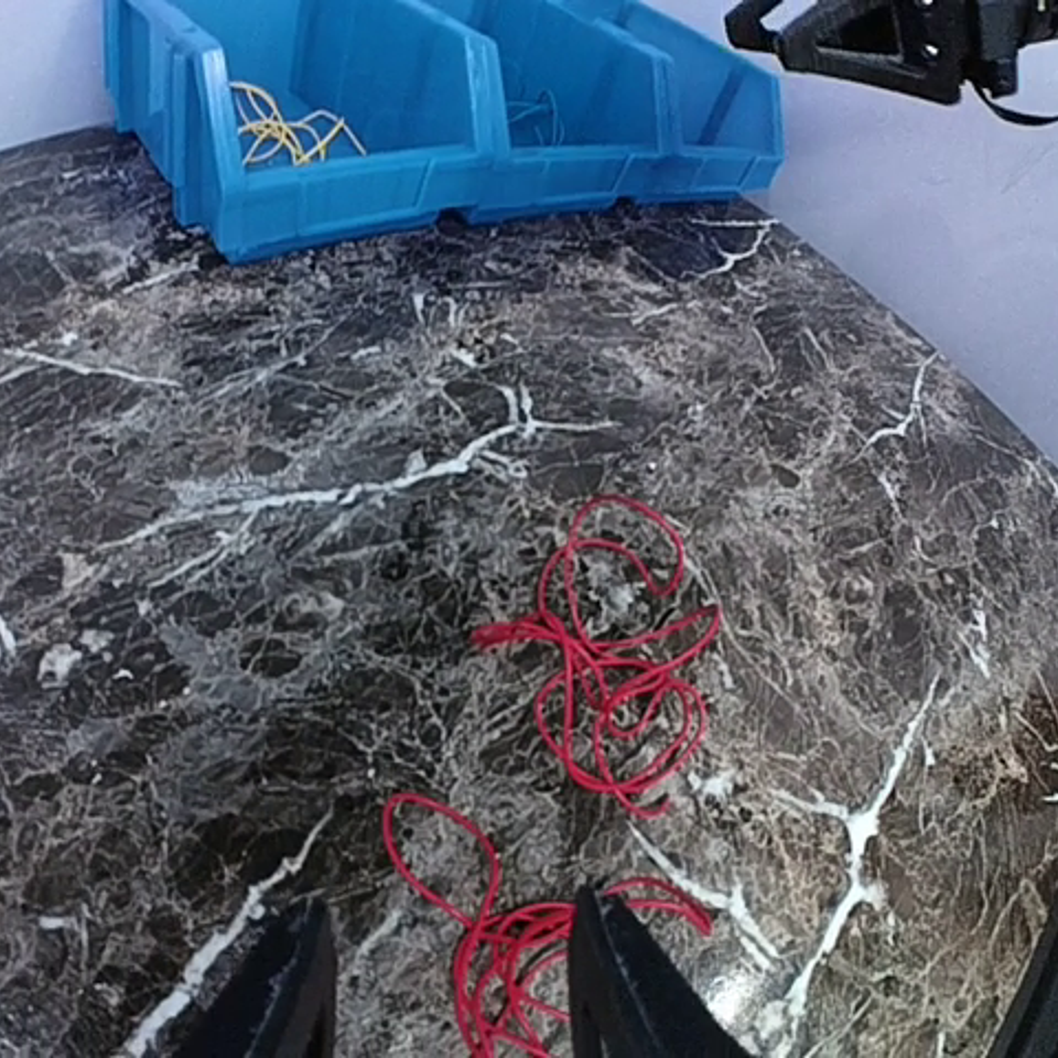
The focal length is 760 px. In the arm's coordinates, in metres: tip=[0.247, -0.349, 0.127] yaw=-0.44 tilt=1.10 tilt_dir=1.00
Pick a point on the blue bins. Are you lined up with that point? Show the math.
Blue bins: at (347, 199)
Spot straight below the gripper: (351, 986)
Error right in the image ≈ -0.029 m
Error up in the image ≈ 0.322 m
Image right, in the arm's axes = (cos(yaw), sin(yaw)) = (cos(-0.44), sin(-0.44)) = (0.905, -0.426)
Image up, in the arm's axes = (-sin(yaw), cos(yaw)) = (0.426, 0.905)
Move = error right × image right + error up × image up = -0.029 × (0.905, -0.426) + 0.322 × (0.426, 0.905) = (0.111, 0.304) m
Goal = tip + move = (0.247, -0.349) + (0.111, 0.304) = (0.358, -0.045) m
Length of the move = √(0.111² + 0.304²) = 0.324 m
Lined up (within 0.02 m)? 0.324 ≥ 0.02, so no
